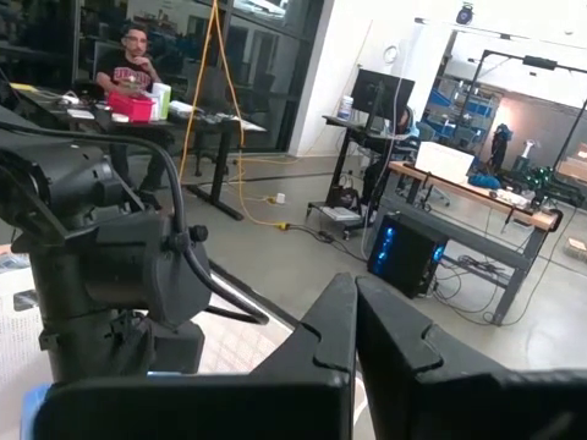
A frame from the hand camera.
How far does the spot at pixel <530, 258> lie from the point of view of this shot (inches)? ~101.3in
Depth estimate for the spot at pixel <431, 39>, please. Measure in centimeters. ~466.1cm
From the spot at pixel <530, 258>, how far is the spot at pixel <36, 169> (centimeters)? ~292.4cm
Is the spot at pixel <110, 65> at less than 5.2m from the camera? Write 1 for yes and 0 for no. 1
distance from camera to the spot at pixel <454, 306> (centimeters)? ~279.5cm
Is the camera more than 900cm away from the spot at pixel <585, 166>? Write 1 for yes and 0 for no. 0
